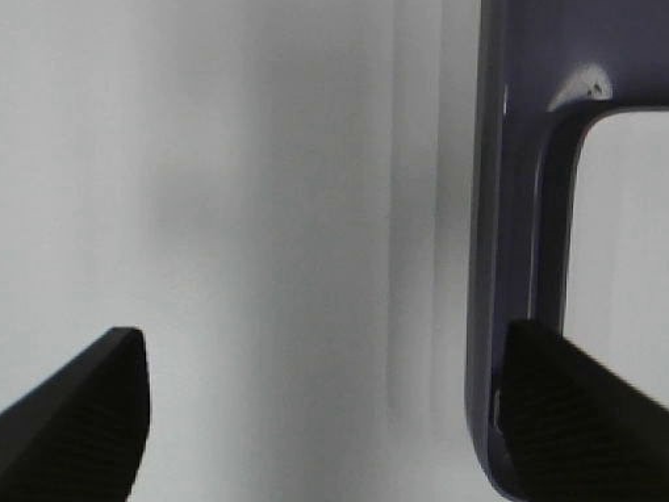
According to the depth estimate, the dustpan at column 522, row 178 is 258 millimetres from the camera.
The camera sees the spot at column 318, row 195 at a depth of 249 millimetres.
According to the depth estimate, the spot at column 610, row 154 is 265 millimetres from the camera.
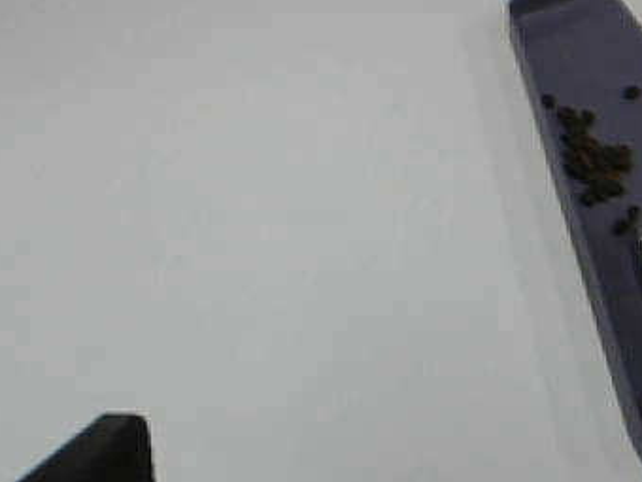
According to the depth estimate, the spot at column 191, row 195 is 527 millimetres from the camera.
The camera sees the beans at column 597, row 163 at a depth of 501 millimetres.
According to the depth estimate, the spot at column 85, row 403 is 444 millimetres from the camera.
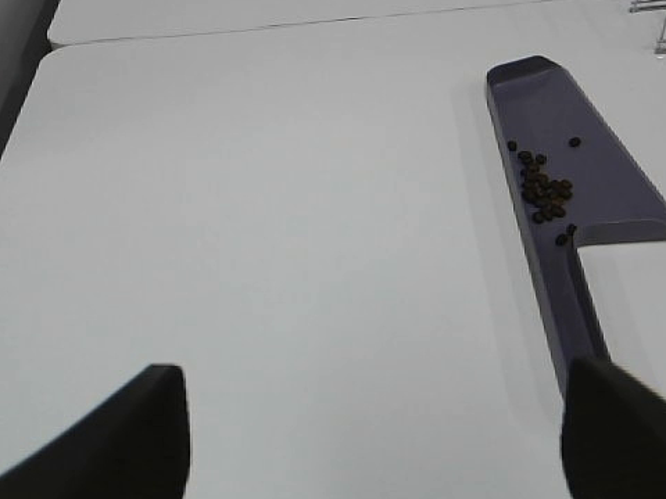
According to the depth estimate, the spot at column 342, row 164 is 550 millimetres from the camera.
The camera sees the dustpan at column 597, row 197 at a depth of 499 millimetres.
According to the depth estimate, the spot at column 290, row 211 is 520 millimetres from the camera.
